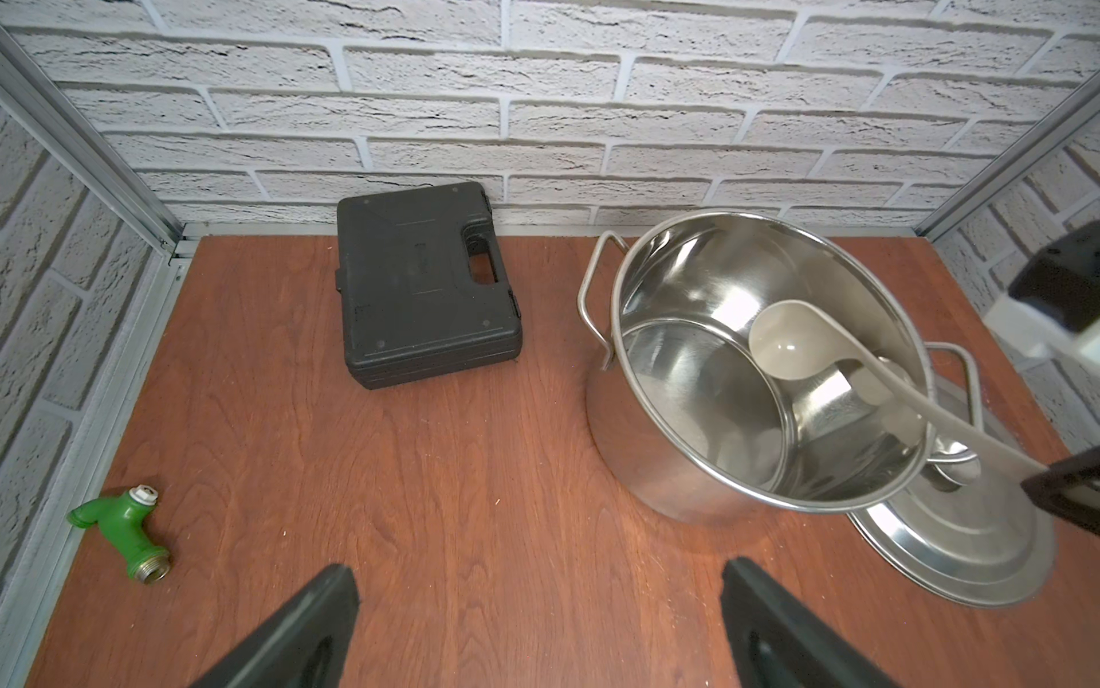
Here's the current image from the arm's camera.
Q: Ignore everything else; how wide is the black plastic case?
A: roughly 18.6 centimetres
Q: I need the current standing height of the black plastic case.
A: roughly 6.6 centimetres
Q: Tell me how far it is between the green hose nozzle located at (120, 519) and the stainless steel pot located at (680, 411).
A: roughly 55.9 centimetres
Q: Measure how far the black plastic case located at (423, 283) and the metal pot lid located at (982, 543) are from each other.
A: roughly 66.3 centimetres
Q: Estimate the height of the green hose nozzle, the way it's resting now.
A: roughly 2.9 centimetres
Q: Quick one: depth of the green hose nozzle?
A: roughly 34.4 centimetres
